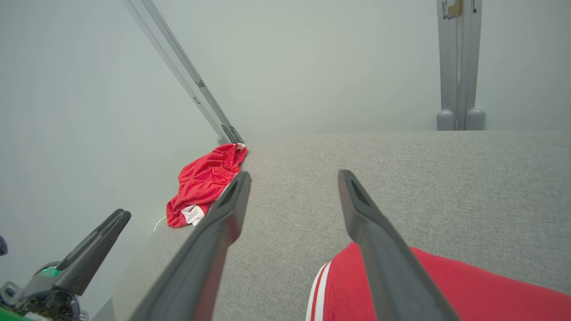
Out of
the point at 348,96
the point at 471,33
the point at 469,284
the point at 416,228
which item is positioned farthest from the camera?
the point at 348,96

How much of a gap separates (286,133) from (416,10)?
63.1 centimetres

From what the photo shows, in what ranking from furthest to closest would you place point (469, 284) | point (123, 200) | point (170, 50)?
point (170, 50) > point (123, 200) > point (469, 284)

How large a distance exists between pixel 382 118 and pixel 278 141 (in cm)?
36.2

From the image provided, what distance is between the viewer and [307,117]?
0.870m

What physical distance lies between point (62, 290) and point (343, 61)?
71.5cm

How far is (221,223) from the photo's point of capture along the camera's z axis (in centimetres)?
7.7

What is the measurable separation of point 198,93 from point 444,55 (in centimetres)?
94.6

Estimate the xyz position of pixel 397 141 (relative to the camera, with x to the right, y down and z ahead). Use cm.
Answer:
(19.5, -3.2, 38.4)

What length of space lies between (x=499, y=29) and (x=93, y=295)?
1.380 metres

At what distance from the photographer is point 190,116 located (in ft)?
3.273

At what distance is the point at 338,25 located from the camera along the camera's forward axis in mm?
585

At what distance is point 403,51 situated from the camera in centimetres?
54.3

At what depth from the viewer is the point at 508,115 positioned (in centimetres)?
50.9

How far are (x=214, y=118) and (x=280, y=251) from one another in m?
0.923

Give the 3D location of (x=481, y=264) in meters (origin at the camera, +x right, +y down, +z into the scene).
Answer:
(0.180, 0.096, 0.197)

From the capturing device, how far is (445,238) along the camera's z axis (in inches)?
8.93

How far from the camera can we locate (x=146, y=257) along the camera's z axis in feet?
1.434

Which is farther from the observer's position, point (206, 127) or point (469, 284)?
point (206, 127)

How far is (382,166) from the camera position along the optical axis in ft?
1.127

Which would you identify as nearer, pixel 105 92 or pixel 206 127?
pixel 105 92

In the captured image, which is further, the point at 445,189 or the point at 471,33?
the point at 471,33

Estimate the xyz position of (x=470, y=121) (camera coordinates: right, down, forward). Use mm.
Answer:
(483, -101, 567)
